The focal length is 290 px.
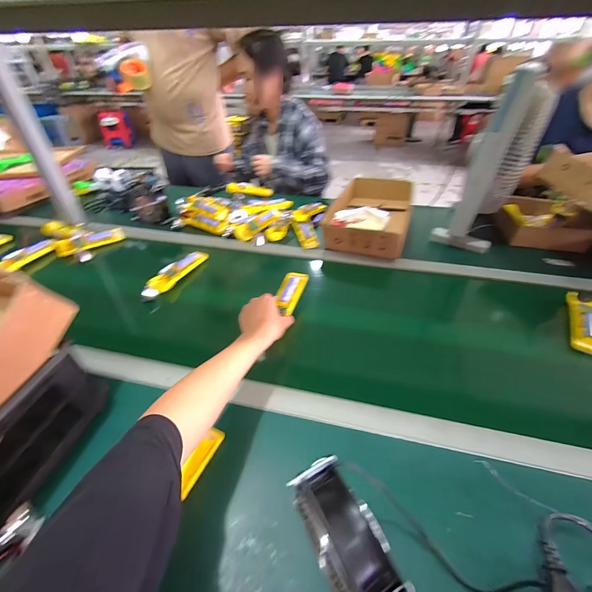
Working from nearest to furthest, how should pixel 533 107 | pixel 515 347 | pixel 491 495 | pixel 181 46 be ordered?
pixel 491 495 < pixel 533 107 < pixel 515 347 < pixel 181 46

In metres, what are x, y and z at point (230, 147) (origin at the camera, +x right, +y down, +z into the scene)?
(-0.331, -0.746, 1.437)

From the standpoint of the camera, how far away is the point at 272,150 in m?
1.19

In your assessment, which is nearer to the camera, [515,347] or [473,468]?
[473,468]

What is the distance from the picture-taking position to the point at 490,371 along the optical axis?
3.012 ft

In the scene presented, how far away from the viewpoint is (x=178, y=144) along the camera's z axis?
50.77 inches

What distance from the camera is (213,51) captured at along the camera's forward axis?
1.11m

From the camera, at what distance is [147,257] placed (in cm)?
113.4

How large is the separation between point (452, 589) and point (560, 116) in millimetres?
1393

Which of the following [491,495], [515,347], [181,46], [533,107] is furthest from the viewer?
[181,46]

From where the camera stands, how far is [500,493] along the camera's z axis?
0.39m

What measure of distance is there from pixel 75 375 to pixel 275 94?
108.4cm

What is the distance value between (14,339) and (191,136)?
3.969 feet

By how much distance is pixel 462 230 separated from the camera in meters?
0.81

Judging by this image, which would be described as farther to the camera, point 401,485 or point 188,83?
point 188,83

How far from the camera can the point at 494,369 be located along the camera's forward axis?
2.985ft

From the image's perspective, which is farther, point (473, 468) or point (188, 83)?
point (188, 83)

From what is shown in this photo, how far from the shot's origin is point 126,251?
106.2 cm

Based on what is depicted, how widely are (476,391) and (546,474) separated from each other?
59.7cm

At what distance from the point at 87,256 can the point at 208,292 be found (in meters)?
1.20

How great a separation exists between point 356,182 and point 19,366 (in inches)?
39.67

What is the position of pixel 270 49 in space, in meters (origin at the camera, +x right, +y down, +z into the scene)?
(-0.083, -0.802, 0.920)

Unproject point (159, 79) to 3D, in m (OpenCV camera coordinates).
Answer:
(-0.530, -0.842, 1.100)
